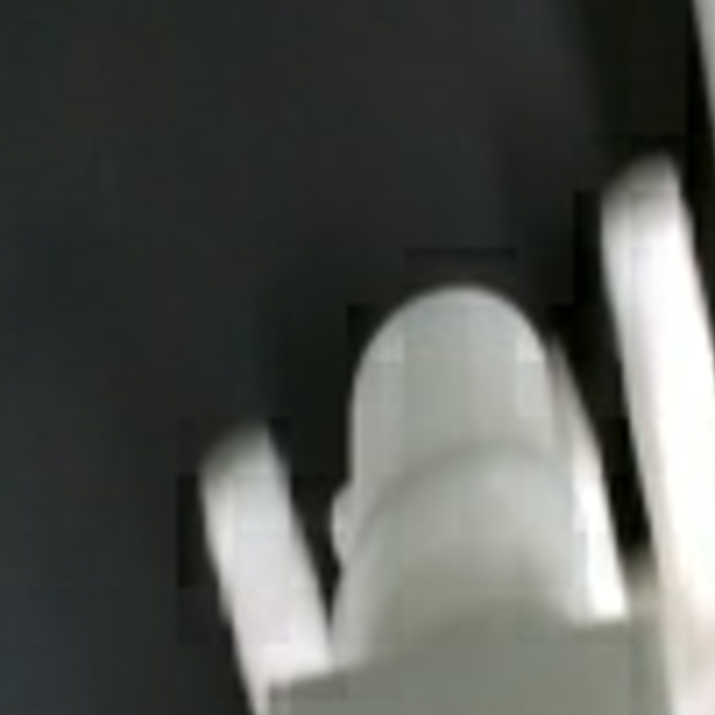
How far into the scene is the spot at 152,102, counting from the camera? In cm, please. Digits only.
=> 18.8
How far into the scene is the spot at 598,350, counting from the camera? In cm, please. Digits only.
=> 20.0
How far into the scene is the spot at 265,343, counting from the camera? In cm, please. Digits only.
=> 19.8
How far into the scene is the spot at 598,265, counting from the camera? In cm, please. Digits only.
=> 19.8
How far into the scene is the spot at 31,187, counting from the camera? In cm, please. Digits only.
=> 19.0
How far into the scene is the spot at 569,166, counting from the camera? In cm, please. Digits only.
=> 19.4
